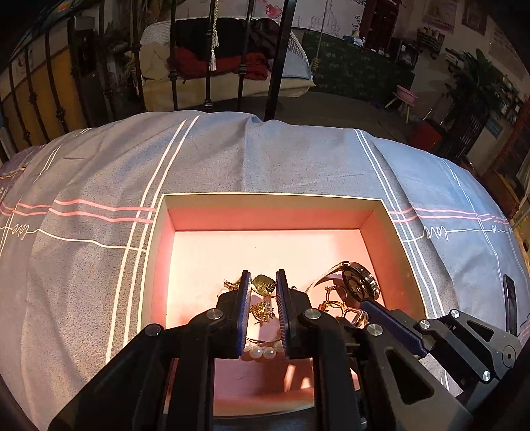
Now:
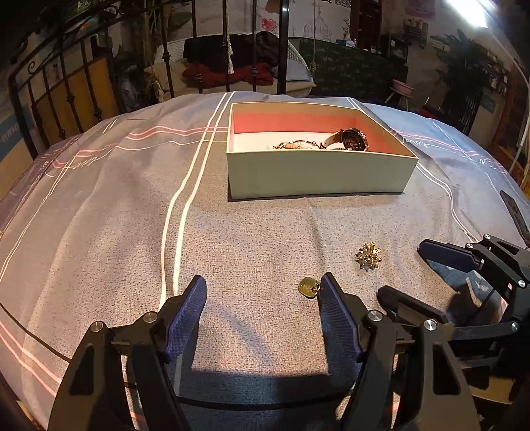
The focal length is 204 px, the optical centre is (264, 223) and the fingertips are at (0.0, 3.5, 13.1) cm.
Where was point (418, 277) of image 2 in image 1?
out of view
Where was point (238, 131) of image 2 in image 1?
[180, 228]
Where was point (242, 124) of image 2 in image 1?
[185, 221]
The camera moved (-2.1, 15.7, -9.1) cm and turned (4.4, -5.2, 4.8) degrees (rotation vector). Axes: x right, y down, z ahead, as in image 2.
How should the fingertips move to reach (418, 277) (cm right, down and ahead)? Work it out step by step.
In image 1: out of view, so can't triangulate
Depth ≈ 12.3 cm
Right of the camera ≈ 12.2 cm
Down from the camera ≈ 4.3 cm
From the fingertips = (right, down, depth) - fingertips = (12.2, 4.3, 12.3) - (0.0, 3.5, 13.1) = (12.2, 0.8, -0.8) cm
Is that point where the fingertips would close? no
